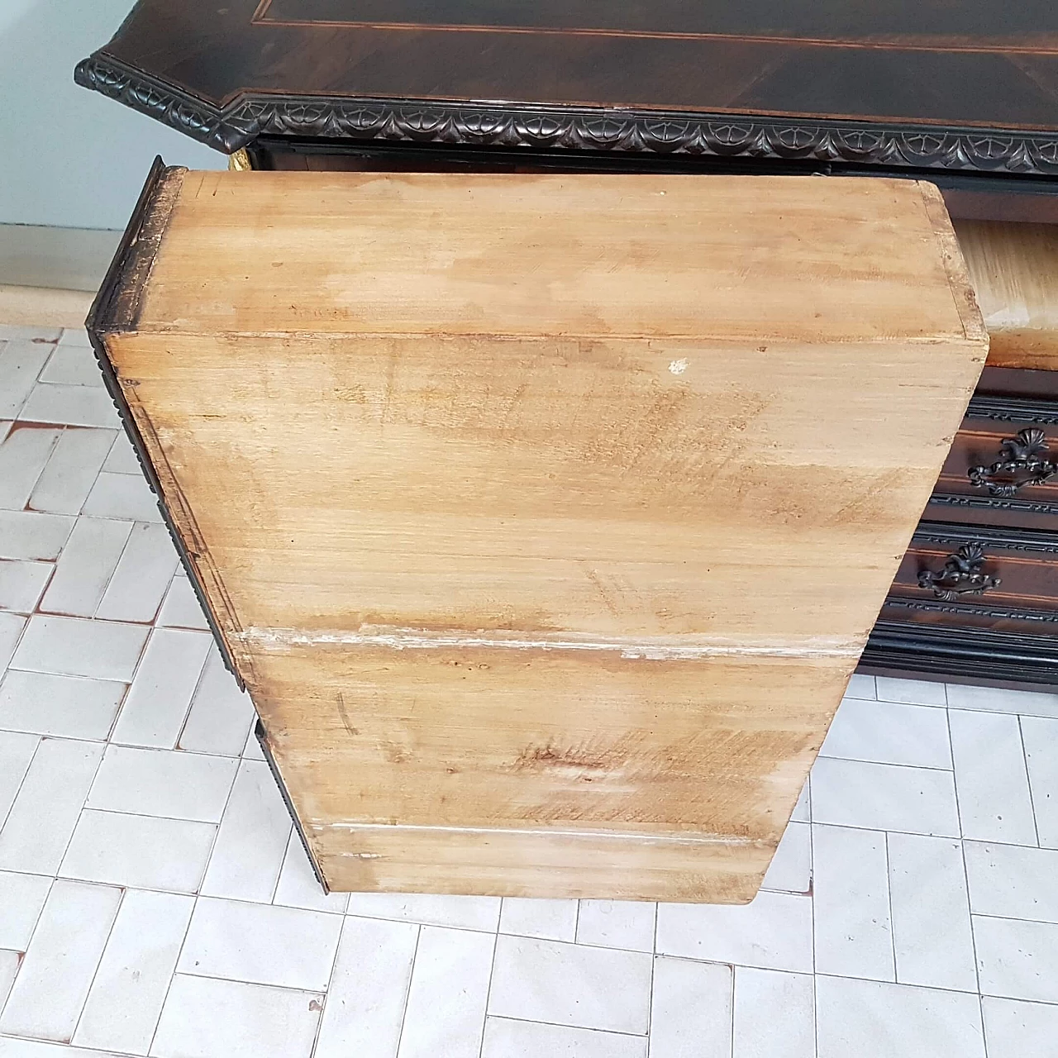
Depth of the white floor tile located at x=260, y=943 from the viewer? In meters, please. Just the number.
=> 1.72
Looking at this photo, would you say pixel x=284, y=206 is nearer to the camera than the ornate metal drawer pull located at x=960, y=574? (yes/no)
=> yes
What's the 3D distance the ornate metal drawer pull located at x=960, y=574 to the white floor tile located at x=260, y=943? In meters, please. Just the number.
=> 0.93
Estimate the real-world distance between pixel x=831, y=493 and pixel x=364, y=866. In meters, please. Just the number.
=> 0.79
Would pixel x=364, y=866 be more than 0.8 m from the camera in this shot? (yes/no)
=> yes
